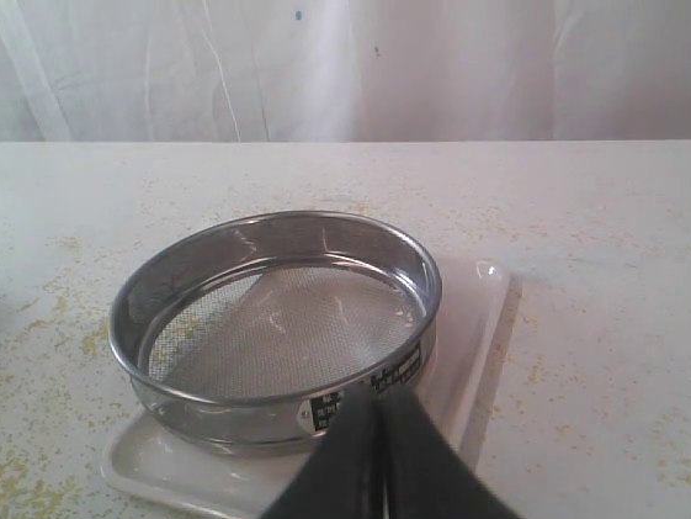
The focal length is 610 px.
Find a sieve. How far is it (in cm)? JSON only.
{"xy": [244, 329], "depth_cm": 44.4}
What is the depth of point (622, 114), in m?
0.731
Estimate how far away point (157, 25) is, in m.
0.833
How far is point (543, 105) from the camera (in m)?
0.748
